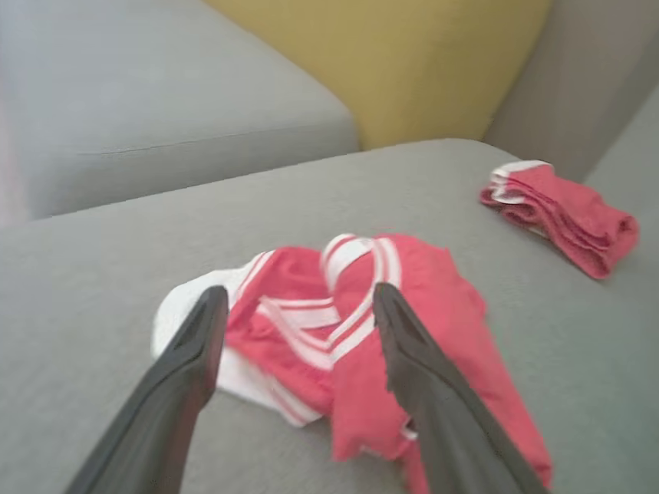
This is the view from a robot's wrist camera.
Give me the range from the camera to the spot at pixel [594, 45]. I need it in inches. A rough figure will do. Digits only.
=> 29
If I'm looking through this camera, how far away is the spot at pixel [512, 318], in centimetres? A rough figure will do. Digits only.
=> 34
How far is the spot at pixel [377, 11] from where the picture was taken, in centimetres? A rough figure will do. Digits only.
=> 71
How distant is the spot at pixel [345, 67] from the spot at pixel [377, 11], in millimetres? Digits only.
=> 117
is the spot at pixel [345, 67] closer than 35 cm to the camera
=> no
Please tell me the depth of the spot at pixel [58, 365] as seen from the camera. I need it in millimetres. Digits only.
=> 218
